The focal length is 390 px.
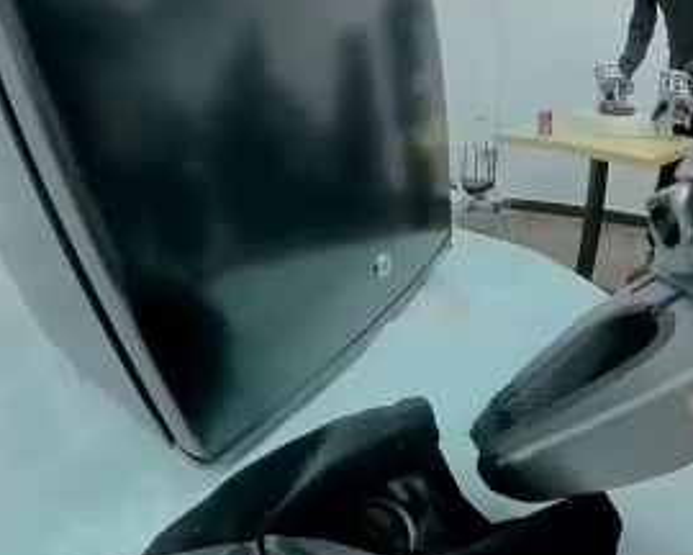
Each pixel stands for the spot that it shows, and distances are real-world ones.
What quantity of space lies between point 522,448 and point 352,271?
19.8cm

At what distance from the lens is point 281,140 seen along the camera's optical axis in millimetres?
222

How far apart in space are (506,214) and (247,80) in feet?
9.09

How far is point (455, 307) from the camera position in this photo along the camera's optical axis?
0.40 m

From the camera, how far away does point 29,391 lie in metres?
0.33

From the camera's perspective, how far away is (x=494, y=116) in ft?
8.24

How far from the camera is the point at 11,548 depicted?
6.66 inches

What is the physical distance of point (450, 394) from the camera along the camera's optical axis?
0.976ft

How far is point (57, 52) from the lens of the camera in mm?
120

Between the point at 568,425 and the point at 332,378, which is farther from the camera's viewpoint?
the point at 332,378

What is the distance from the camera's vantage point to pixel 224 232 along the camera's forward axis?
0.20 m

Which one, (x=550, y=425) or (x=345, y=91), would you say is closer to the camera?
(x=550, y=425)

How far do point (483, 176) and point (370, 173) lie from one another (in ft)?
6.83

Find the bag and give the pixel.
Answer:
(345,474)

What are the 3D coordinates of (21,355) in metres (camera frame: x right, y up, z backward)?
(-0.440, -0.093, -0.404)

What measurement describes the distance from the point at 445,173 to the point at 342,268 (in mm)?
214

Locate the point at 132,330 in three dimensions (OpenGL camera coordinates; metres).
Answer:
(-0.104, -0.023, -0.168)

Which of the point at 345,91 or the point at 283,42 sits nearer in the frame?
the point at 283,42
